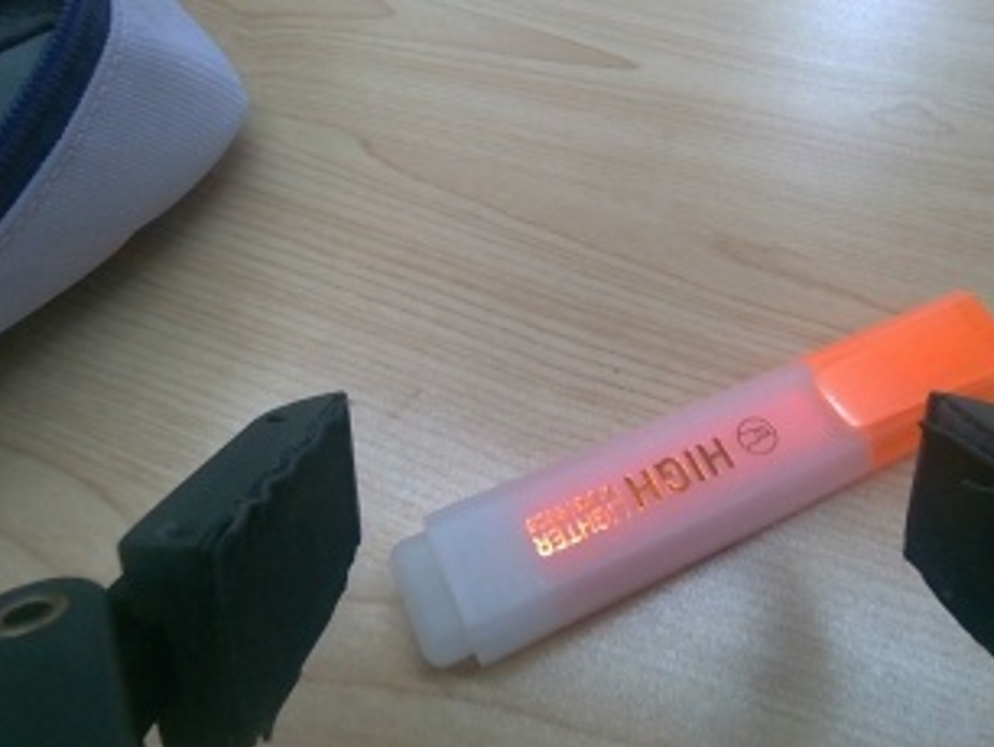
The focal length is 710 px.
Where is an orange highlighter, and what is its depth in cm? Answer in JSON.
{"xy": [563, 540], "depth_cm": 11.3}
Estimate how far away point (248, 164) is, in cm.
17.2
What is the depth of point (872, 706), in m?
0.115
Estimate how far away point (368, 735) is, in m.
0.112
